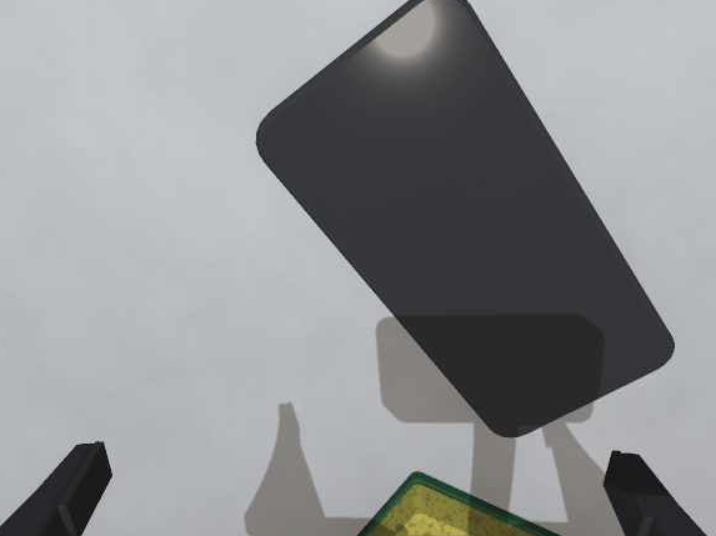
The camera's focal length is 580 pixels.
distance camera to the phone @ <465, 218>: 0.186 meters
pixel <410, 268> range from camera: 0.195 meters
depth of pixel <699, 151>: 0.181 meters
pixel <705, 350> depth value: 0.216 meters
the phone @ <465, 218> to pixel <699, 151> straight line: 0.076 meters
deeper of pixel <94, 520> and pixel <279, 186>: Pixel <94, 520>
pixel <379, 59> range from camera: 0.164 meters
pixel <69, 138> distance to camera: 0.187 meters
